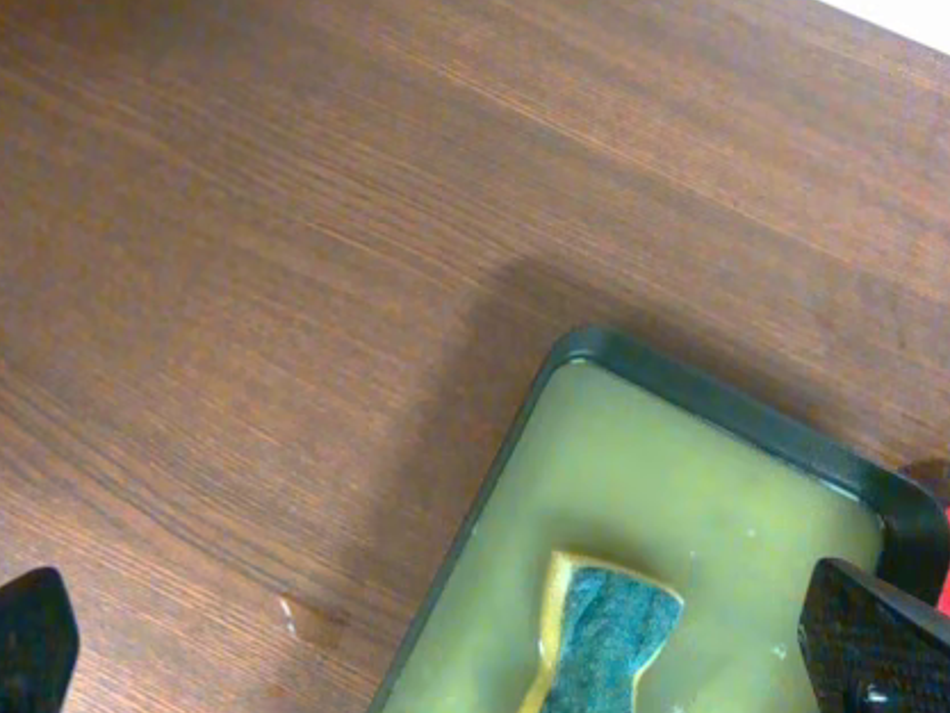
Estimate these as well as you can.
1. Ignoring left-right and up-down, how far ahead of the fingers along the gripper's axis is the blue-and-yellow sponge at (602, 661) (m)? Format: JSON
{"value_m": 0.154}
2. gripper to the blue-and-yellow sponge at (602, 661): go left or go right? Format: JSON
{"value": "right"}
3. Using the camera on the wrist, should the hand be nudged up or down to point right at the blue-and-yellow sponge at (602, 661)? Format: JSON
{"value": "down"}
